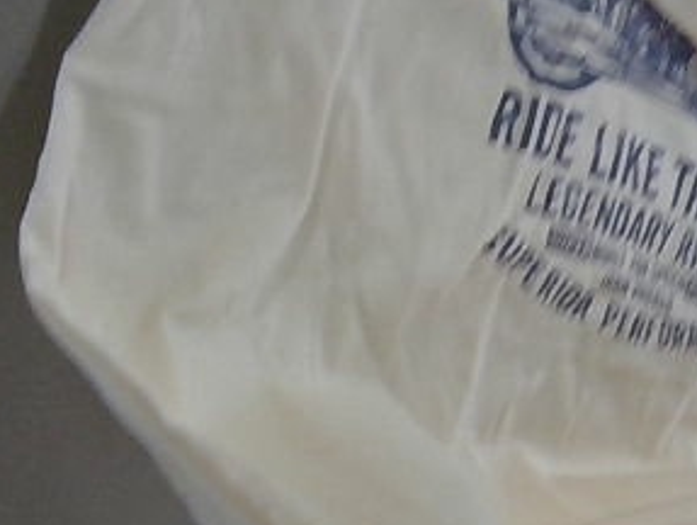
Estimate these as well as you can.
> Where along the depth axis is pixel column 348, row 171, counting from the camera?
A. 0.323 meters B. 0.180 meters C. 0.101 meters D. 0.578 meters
A
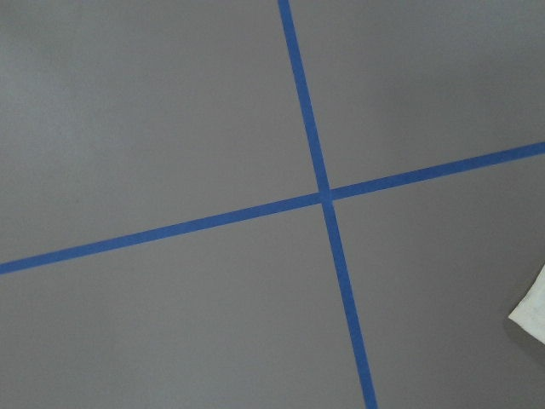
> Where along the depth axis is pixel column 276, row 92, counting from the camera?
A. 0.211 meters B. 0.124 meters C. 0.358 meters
C
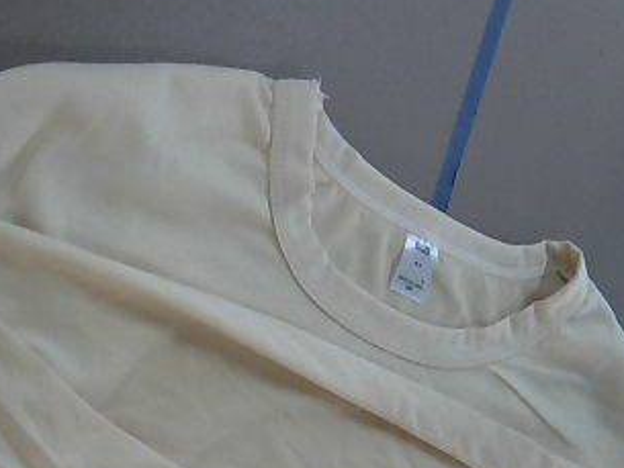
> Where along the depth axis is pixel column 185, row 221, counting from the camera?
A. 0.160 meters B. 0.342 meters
B
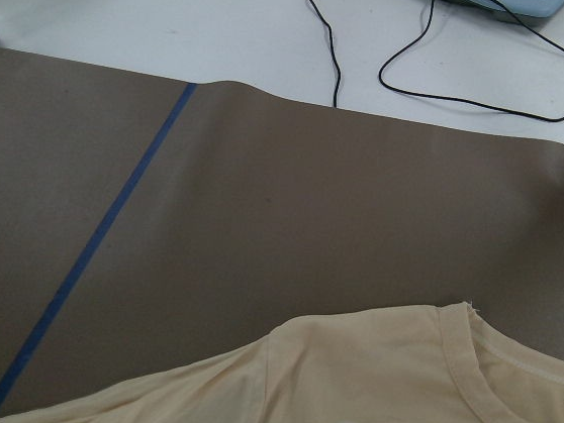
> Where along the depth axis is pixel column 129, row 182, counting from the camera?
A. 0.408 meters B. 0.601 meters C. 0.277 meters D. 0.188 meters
A
